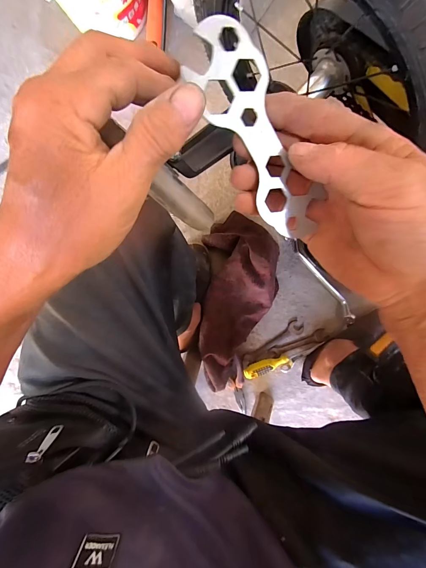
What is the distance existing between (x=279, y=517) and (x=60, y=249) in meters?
0.332

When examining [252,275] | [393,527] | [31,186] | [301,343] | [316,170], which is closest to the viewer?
[31,186]

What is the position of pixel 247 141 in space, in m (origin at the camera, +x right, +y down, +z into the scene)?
(0.020, -0.082, 0.168)

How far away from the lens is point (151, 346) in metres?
0.357

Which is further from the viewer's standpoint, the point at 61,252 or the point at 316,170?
the point at 316,170

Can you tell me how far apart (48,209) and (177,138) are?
6.6 cm

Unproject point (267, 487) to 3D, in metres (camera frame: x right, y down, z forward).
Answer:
(0.059, 0.219, 0.313)

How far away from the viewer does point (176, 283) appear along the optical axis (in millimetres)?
518

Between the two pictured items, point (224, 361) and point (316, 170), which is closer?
point (316, 170)

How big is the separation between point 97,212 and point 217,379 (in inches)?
23.34

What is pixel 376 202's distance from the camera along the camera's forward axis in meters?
0.143

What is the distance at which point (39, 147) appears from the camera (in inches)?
4.70

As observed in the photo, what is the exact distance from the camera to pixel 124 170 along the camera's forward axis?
0.419 ft

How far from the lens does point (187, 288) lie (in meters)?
0.561

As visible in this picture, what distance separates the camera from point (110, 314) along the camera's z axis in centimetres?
32.6

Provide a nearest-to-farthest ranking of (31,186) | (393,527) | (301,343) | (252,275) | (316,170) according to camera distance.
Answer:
1. (31,186)
2. (316,170)
3. (393,527)
4. (252,275)
5. (301,343)

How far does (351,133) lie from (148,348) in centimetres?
29.7

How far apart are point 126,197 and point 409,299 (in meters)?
0.160

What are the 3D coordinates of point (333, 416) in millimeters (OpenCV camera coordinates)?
(286, 314, 691)

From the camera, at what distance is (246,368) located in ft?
2.292

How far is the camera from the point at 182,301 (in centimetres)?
55.3

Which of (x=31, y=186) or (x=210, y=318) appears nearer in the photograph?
(x=31, y=186)

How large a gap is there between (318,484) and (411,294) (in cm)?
23.2
